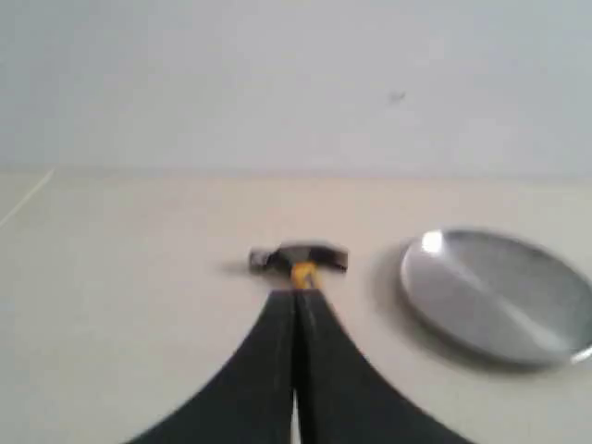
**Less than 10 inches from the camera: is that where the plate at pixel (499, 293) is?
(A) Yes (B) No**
B

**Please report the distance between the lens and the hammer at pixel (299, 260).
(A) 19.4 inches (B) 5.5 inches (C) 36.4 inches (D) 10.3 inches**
A

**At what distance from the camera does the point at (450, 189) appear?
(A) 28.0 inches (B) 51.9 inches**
A

